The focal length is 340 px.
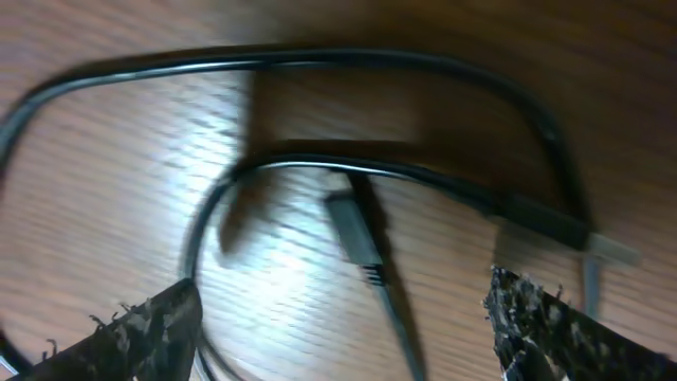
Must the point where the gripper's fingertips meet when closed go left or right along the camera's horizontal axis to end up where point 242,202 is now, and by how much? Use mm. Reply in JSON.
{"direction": "left", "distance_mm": 27}

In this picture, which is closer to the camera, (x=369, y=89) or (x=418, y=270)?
(x=369, y=89)

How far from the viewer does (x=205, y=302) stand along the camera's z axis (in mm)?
119

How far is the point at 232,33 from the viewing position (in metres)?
0.080

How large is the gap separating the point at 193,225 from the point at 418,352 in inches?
3.52

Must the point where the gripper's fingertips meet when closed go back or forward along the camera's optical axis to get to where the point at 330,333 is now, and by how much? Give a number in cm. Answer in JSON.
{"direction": "forward", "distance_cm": 2.7}

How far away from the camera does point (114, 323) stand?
70 mm

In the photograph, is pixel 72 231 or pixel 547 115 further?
pixel 72 231

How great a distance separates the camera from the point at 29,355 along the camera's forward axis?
140 mm

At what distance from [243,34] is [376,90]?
0.111ft

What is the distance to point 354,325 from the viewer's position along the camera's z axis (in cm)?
11.9

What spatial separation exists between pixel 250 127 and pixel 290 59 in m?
0.021

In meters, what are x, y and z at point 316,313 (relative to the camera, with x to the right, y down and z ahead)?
(-0.006, 0.043, 0.118)

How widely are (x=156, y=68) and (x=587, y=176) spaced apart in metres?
0.113

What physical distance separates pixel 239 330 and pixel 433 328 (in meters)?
0.069

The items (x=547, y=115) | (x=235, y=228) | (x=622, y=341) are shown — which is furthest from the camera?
(x=235, y=228)

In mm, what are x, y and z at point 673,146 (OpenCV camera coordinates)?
(84, -10, 84)

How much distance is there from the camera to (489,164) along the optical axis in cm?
9.0

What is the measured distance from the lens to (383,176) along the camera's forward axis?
0.299 ft

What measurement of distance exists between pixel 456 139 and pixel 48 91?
107mm

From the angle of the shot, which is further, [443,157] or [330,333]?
[330,333]

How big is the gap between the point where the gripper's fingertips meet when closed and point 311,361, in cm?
4.7

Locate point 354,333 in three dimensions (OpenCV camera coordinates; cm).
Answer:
(0.7, 5.1, 12.1)

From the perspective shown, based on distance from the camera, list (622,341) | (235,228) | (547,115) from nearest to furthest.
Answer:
(622,341), (547,115), (235,228)

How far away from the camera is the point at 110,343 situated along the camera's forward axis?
64 mm

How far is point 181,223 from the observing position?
4.15 inches

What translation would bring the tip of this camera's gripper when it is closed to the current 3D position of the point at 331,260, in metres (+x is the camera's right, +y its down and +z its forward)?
(-0.001, -0.012, 0.013)
